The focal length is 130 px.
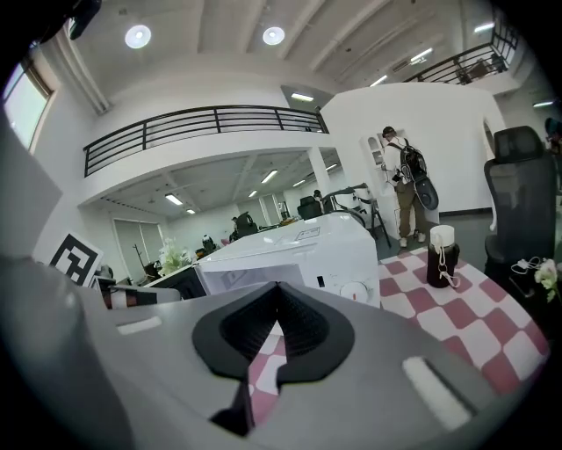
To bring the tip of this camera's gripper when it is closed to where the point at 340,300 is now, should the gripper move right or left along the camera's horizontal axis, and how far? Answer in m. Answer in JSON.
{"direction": "right", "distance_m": 0.044}

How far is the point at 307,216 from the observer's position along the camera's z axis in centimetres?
245.2

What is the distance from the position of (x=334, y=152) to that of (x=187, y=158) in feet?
11.596

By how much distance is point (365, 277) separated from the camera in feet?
0.510

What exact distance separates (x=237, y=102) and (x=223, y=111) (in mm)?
427

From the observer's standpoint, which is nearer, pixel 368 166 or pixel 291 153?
pixel 368 166

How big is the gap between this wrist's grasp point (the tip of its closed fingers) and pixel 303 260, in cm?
11.2

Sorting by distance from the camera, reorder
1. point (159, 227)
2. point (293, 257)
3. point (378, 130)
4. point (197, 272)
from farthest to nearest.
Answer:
1. point (159, 227)
2. point (378, 130)
3. point (197, 272)
4. point (293, 257)

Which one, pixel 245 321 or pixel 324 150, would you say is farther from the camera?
pixel 324 150

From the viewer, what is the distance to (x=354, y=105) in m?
2.205

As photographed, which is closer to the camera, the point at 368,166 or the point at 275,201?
the point at 368,166

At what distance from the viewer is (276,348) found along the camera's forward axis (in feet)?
0.835

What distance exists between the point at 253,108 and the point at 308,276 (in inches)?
140.43

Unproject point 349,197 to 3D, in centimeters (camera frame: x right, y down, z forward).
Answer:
(124.3, -49.1, 236.8)

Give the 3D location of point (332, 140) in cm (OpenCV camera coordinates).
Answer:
(129.8, -220.0, 310.8)

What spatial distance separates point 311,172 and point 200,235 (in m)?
4.472

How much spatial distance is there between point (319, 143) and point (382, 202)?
1994mm

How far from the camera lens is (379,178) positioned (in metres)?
2.196

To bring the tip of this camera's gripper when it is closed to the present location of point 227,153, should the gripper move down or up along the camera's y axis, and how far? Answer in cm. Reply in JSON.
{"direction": "up", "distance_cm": 130.5}

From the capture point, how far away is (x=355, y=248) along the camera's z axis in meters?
0.153

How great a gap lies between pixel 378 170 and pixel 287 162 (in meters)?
2.397

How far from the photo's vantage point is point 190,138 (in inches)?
72.29

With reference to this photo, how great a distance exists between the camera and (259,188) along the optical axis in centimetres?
468.9

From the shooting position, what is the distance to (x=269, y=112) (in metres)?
2.625

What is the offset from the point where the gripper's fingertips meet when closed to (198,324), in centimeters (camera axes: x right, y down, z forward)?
(-3.4, -0.5, -5.8)

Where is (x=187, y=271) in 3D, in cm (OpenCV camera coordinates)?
(-24.5, 12.3, 29.1)

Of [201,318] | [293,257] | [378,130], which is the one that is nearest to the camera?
[201,318]
